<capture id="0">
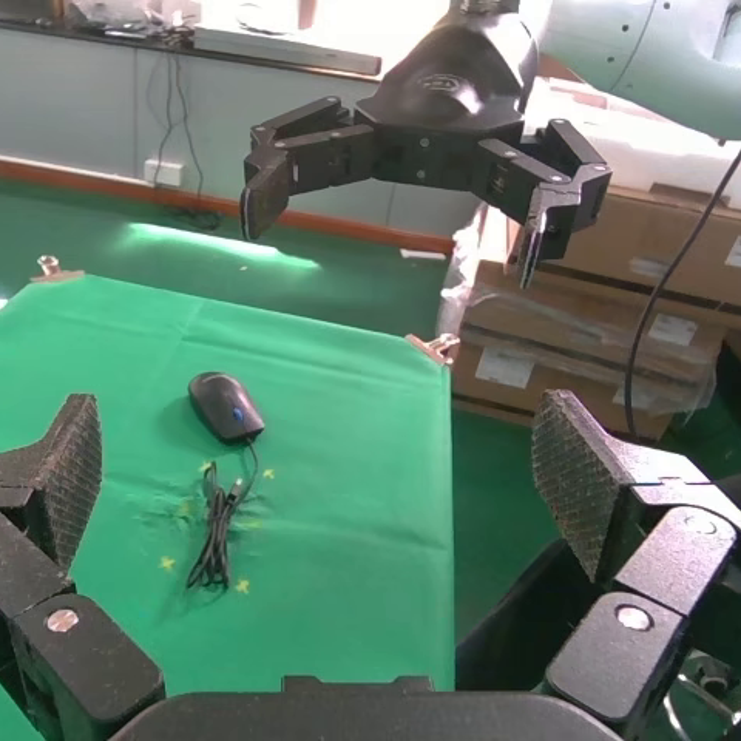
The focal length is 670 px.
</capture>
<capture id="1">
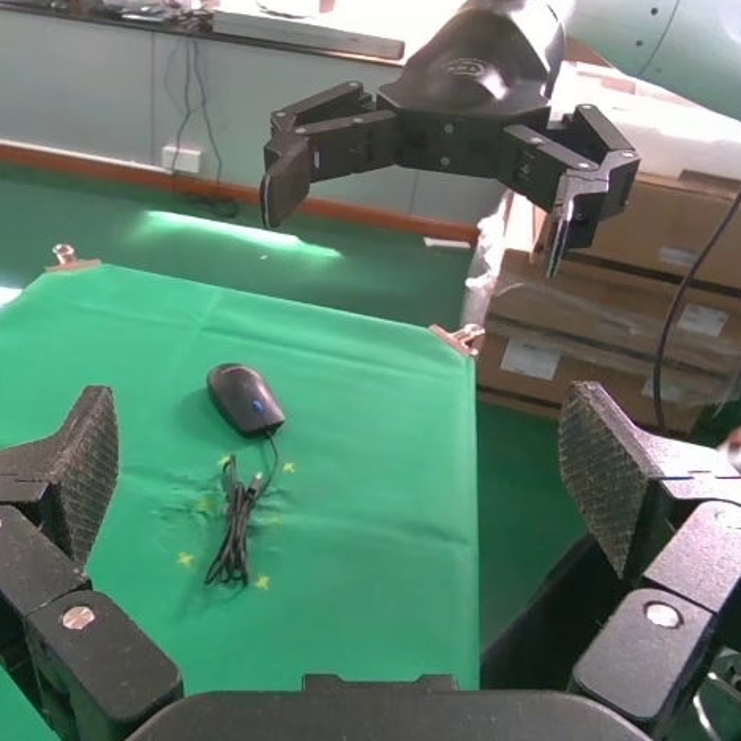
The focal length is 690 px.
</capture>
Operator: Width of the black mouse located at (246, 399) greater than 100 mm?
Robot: No
